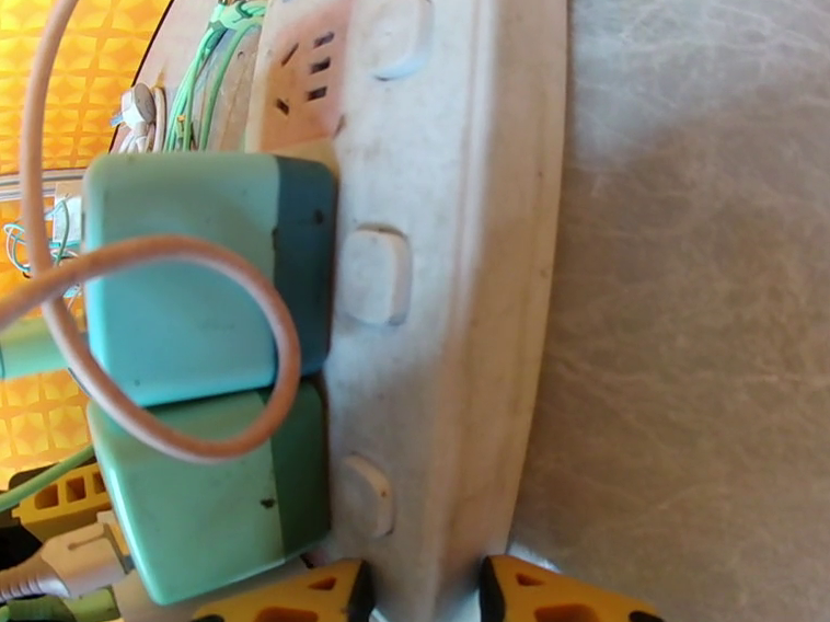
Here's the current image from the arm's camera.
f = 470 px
How far is the white power strip located at [426, 76] from the end effector fingertips? No need to be exact.
9 cm
